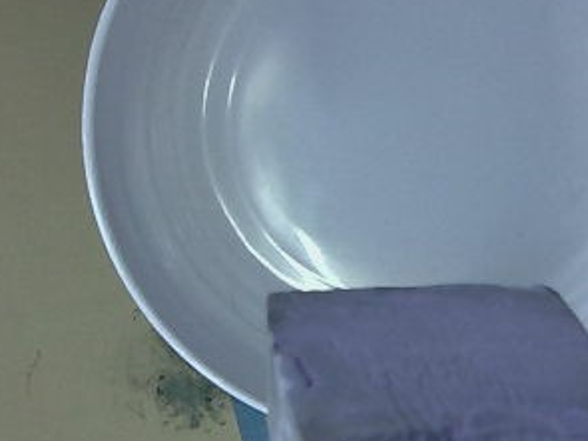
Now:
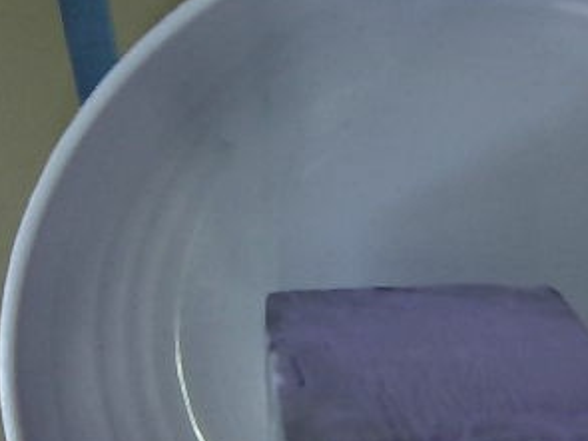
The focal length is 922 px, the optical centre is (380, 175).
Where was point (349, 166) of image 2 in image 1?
[317, 0]
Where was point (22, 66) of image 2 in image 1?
out of view
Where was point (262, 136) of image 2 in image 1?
out of view
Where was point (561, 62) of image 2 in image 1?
out of view
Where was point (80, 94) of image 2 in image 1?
out of view
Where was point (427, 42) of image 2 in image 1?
out of view
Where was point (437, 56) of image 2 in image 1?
out of view
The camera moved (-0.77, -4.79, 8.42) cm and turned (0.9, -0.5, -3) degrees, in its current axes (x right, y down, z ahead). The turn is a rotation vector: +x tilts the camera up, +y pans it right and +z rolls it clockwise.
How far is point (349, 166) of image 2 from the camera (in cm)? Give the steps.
Same point in image 1: (317, 0)
Lens distortion: small
Without the rotation = (317, 0) rotated by (-0.9, 0.5, 3) degrees = (334, 12)
Parallax in y = 12 − 166 = -154 px
Pixels from centre = 12 − 175 = -163 px
Depth = (focal length × move down − pixels from centre × move ahead) / parallax = (922 × (-4.79) − (-163) × 8.42) / (-154) = (-4416.38 − (-1372.46)) / (-154) = -3043.92 / (-154) = 19.8 cm
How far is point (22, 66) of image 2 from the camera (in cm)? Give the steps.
Same point in image 1: out of view, so can't triangulate
Depth by eye ≈ 19.3 cm
